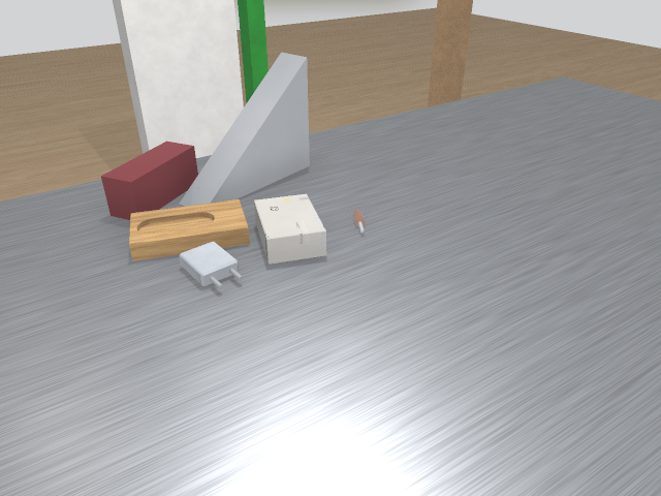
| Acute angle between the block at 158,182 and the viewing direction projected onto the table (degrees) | 23 |
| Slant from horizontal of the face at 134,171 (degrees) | 0 |
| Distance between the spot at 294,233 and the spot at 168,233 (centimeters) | 11.8 |
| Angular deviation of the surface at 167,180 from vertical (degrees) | 0 |
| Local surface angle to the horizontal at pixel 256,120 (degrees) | 38 |
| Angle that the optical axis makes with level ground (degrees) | 32 |
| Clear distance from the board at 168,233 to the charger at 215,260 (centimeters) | 0.8 |
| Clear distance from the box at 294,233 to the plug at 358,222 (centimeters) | 4.1 |
